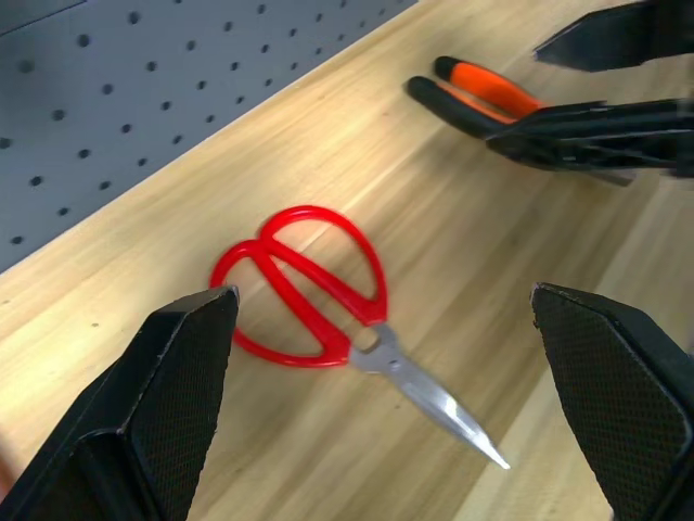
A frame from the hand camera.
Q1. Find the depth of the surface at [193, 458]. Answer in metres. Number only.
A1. 0.074

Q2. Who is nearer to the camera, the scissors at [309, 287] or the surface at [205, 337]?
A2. surface at [205, 337]

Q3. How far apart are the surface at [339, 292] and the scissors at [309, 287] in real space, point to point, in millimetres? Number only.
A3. 18

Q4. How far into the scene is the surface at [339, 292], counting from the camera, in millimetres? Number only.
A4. 227

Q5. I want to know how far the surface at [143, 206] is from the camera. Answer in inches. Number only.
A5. 9.9

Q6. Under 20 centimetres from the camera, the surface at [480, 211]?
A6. no

